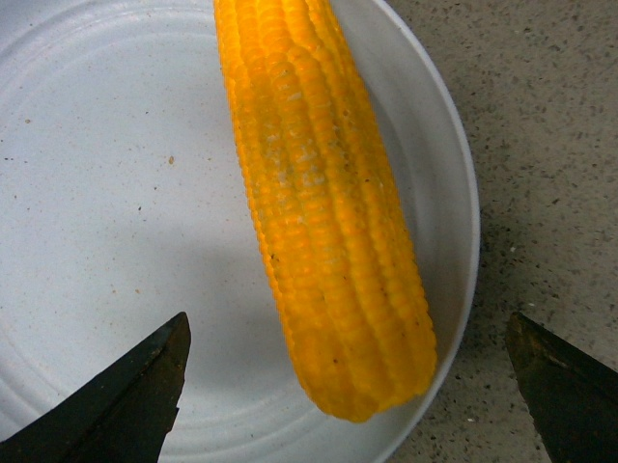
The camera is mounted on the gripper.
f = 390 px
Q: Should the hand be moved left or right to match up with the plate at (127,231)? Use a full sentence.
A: Relative to my fingers, the plate at (127,231) is on my left.
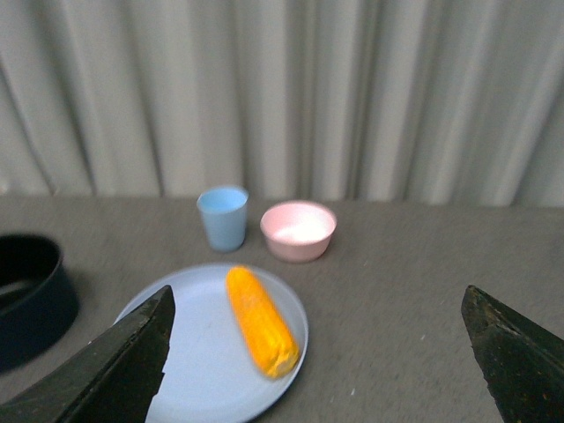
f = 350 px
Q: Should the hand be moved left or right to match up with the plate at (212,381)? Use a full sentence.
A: Relative to my fingers, the plate at (212,381) is on my left.
